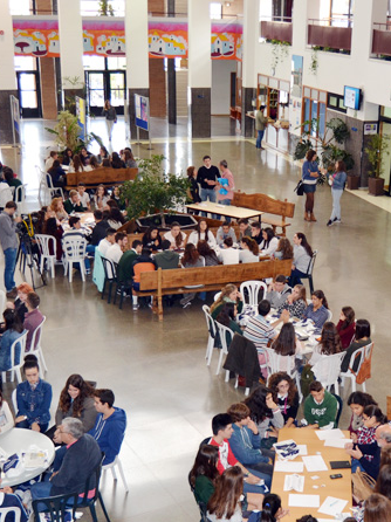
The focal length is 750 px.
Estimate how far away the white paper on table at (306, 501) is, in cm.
614.8
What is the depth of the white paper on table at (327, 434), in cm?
716.4
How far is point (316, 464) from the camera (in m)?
6.68
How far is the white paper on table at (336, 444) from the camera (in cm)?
699.2
